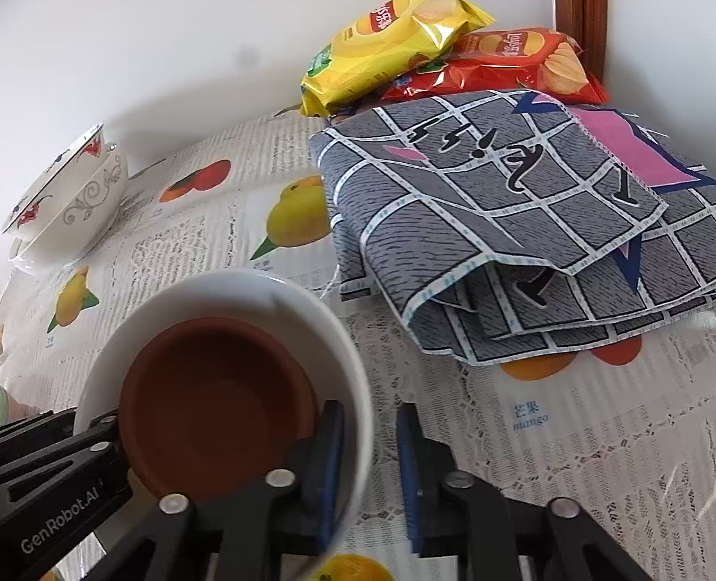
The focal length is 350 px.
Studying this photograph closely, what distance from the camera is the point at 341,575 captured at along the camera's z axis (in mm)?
106

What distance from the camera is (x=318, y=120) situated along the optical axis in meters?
0.337

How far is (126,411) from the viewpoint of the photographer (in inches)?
3.94

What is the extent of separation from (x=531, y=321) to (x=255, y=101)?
0.412 m

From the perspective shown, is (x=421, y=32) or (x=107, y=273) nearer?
(x=421, y=32)

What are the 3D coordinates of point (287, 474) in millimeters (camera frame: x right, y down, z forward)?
(-17, 44, 73)

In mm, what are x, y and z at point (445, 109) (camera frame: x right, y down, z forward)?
(55, -120, 201)

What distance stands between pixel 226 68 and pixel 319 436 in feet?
1.423

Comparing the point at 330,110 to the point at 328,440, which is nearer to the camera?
the point at 328,440

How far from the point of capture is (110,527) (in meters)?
0.080

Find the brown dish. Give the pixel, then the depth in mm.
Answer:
(216, 397), 118 mm

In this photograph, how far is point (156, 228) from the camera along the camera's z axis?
0.916 feet

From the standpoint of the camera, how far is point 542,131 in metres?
0.183

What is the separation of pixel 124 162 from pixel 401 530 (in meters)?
0.430

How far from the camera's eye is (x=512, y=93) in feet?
0.637

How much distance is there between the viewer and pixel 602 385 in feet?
0.415

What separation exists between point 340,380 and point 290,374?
1.7 centimetres
